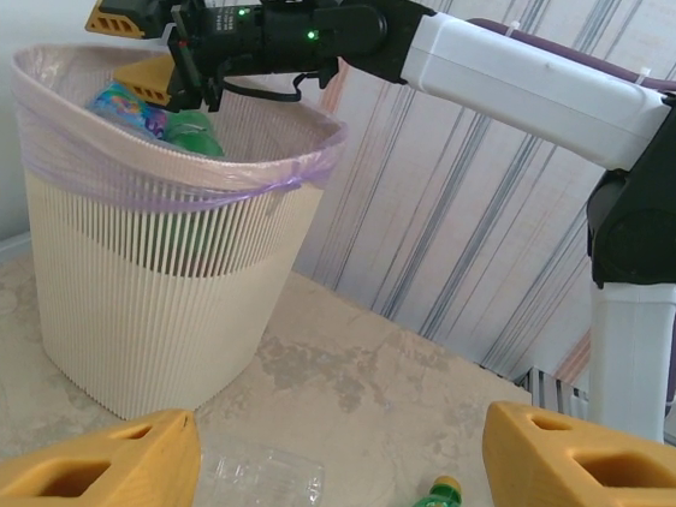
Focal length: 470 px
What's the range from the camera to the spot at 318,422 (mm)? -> 538 millimetres
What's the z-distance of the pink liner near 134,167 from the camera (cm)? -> 30.6 centimetres
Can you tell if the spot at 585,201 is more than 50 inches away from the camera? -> no
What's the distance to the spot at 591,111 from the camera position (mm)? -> 332 millimetres
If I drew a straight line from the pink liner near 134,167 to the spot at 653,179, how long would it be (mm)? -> 348 millimetres
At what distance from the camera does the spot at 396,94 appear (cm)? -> 69.2 centimetres
